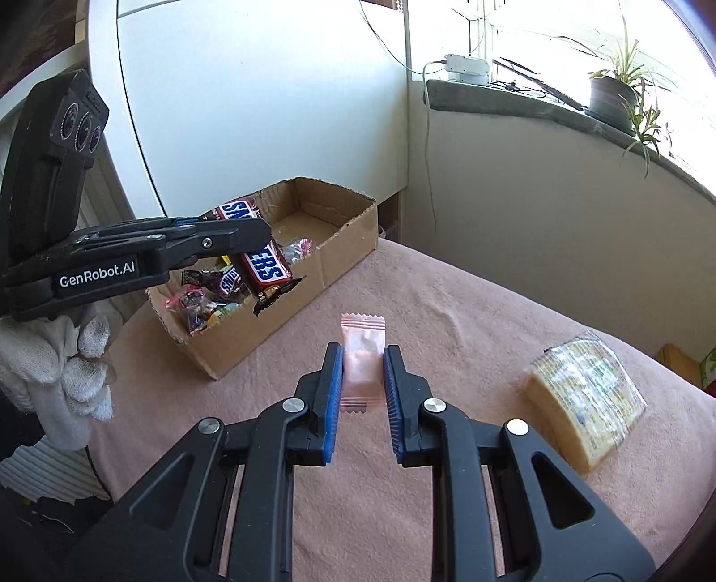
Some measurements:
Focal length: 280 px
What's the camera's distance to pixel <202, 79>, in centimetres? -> It's roughly 23.6cm from the lens.
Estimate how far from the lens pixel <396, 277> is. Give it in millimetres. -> I'd say 296mm.
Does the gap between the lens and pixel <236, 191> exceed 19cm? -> Yep.
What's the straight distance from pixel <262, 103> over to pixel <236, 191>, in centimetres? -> I'd say 14.1cm.
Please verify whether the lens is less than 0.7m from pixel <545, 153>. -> Yep.
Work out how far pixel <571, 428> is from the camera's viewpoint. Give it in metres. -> About 0.131m.
